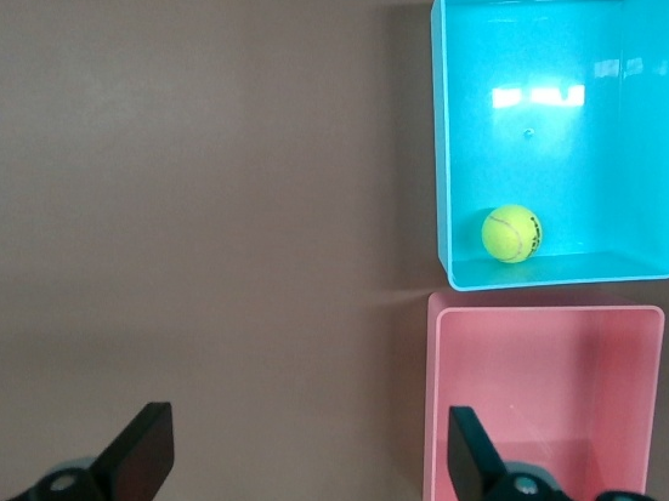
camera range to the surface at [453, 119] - 0.55 meters
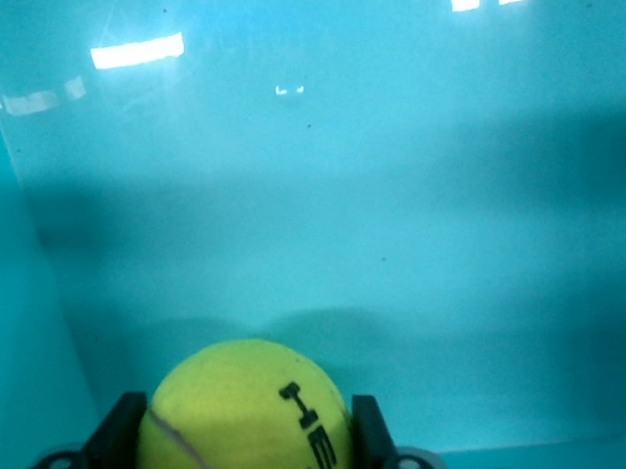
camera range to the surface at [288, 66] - 0.17 meters
